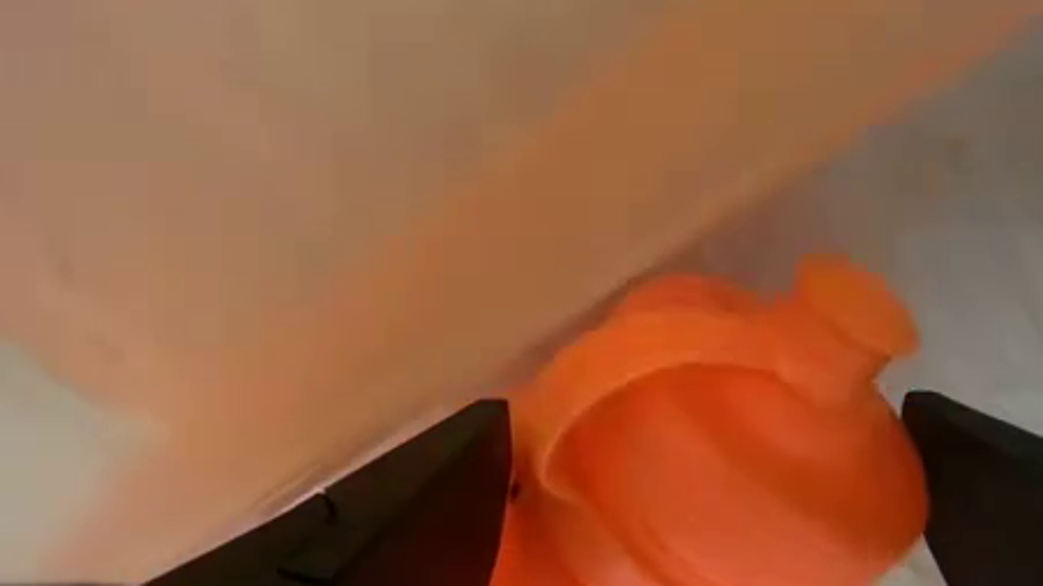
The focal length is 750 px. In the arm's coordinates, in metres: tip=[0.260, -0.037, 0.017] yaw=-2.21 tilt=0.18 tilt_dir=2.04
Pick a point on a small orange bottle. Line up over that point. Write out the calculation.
Small orange bottle: at (718, 490)
Spot straight below the gripper: (702, 419)
Gap right in the picture ≈ 0.002 m
Gap up in the picture ≈ 0.003 m
Picture right, in the arm's axes = (cos(yaw), sin(yaw)) = (cos(-2.21), sin(-2.21)) = (-0.597, -0.803)
Picture up, in the arm's axes = (-sin(yaw), cos(yaw)) = (0.803, -0.597)
Move = gap right × picture right + gap up × picture up = 0.002 × (-0.597, -0.803) + 0.003 × (0.803, -0.597) = (0.001, -0.003) m
New position = tip + move = (0.260, -0.037) + (0.001, -0.003) = (0.261, -0.040) m
Length of the move = √(0.001² + (-0.003)²) = 0.003 m
Already lined up (within 0.02 m)? 0.003 < 0.02, so yes
